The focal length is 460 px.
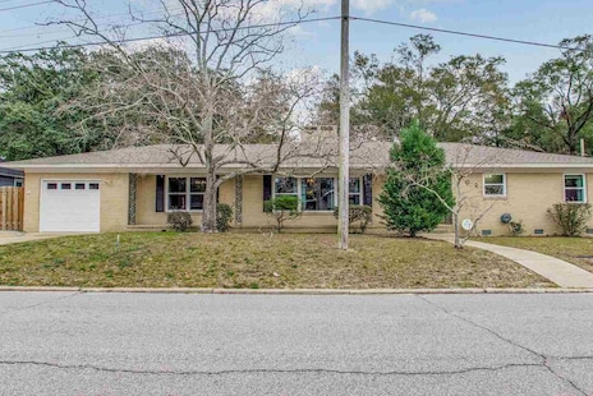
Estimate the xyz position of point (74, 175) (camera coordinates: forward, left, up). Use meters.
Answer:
(17.96, 8.47, 0.87)

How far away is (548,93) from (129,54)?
92.8 feet

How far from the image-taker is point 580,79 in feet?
96.5

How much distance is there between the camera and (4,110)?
87.9 feet

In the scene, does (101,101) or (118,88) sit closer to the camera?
(118,88)

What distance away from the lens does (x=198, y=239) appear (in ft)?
40.9

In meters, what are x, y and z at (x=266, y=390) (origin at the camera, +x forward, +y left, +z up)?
(3.68, 0.23, -1.50)

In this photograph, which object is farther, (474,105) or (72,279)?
(474,105)

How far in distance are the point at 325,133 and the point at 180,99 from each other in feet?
15.6

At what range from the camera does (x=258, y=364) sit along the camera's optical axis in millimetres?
4296

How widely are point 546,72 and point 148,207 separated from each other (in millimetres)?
27447

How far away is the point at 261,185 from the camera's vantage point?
18.1m

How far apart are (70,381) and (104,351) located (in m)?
0.80

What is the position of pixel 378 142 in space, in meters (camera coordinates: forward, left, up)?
(21.02, -3.81, 2.57)

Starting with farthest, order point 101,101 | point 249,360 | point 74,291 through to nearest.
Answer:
point 101,101 → point 74,291 → point 249,360

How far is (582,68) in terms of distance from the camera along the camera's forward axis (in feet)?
95.2

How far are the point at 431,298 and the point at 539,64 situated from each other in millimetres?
29256

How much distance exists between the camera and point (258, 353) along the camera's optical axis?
465 centimetres

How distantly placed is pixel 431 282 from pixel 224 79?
29.1 ft

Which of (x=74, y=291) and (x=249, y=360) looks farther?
(x=74, y=291)

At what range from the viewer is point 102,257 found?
34.0 feet

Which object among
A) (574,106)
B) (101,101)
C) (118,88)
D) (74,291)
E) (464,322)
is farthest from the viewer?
(574,106)

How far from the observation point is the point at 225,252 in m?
10.8
